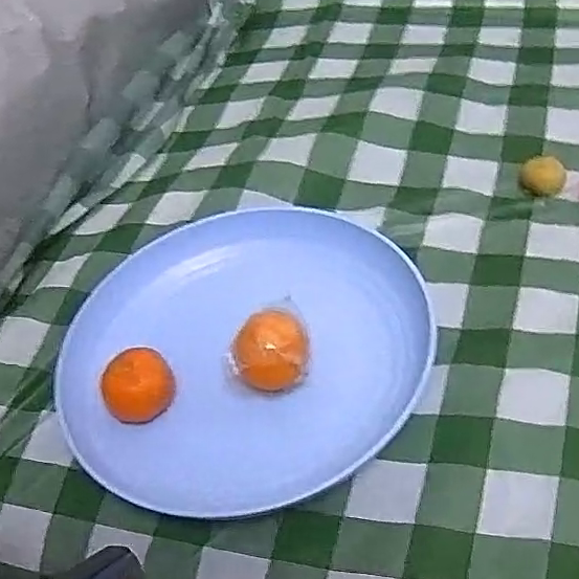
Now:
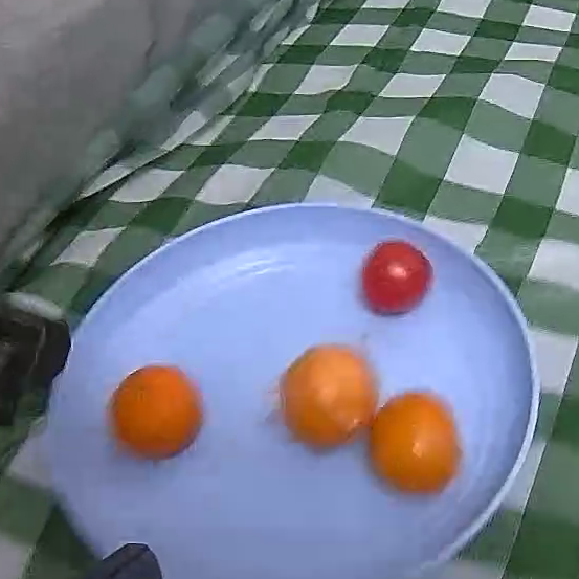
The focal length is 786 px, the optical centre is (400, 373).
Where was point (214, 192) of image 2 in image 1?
[160, 215]
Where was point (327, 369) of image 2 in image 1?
[268, 327]
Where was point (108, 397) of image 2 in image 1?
[98, 381]
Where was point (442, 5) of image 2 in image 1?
[332, 37]
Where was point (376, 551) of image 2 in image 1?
[325, 460]
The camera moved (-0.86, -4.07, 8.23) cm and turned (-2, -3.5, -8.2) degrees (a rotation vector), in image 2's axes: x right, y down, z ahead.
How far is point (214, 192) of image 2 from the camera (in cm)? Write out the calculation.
In image 1: (160, 215)
Lens distortion: too large to triangulate
Estimated depth ≈ 39.7 cm
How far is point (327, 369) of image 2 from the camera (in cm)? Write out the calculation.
In image 1: (268, 327)
Lens distortion: small
Without the rotation = (268, 327) rotated by (2, 3.5, 8.2) degrees = (326, 285)
Shift in y = 285 − 369 = -84 px
Pixels from centre = 285 − 373 = -88 px
Depth = (focal length × move down − pixels from centre × move ahead) ÷ shift = (786 × (-4.07) − (-88) × 8.23) ÷ (-84) = (-3199.02 − (-724.24)) ÷ (-84) = -2474.78 ÷ (-84) = 29.5 cm
